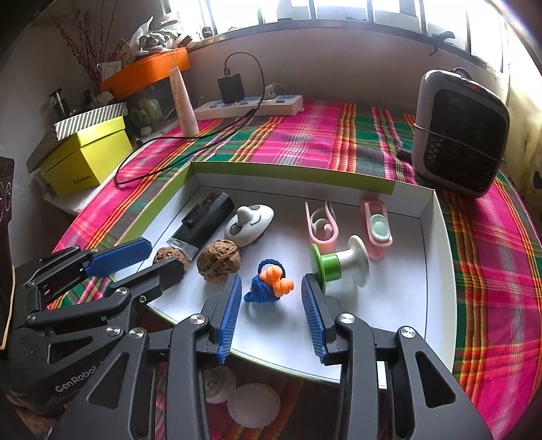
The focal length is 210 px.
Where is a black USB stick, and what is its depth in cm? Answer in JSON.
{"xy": [203, 223], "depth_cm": 16.3}
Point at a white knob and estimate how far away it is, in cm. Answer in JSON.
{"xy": [246, 218], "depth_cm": 15.2}
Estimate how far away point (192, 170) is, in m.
0.211
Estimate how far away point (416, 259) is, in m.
0.131
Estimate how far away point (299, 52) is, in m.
0.371
